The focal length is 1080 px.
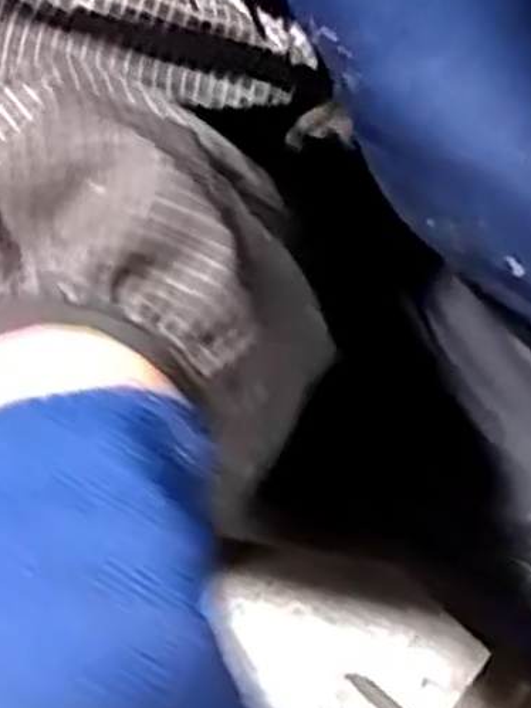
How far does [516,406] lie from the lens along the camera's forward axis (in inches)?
14.15

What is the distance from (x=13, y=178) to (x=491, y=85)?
4.02 inches

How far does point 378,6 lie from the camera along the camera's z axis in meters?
0.232

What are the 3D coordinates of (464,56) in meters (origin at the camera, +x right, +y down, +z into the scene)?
(0.042, -0.063, 0.231)

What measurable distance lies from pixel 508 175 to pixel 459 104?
19mm

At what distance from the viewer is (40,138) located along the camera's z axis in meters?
0.209

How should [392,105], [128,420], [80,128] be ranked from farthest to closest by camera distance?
[392,105], [80,128], [128,420]

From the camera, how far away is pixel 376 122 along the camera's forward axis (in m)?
0.247

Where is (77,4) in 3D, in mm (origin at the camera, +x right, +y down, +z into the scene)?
(-44, -81, 248)

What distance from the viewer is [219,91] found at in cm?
27.3

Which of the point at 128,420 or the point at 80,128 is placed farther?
the point at 80,128

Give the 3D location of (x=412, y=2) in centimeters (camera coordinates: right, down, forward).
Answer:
(3.1, -7.4, 22.9)

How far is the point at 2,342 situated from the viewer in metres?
0.202

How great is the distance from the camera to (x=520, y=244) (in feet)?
0.803

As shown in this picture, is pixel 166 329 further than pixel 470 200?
No

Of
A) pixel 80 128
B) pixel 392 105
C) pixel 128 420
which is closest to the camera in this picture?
pixel 128 420

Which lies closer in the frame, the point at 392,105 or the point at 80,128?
the point at 80,128

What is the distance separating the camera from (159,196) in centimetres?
21.1

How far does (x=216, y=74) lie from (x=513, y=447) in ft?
0.550

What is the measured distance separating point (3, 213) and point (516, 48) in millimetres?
110

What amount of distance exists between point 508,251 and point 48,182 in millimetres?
105

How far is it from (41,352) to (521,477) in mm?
212

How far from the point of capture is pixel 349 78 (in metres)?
0.242
